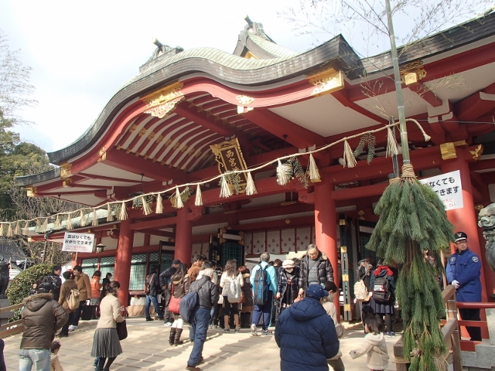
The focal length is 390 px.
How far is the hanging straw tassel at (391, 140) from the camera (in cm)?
514.5
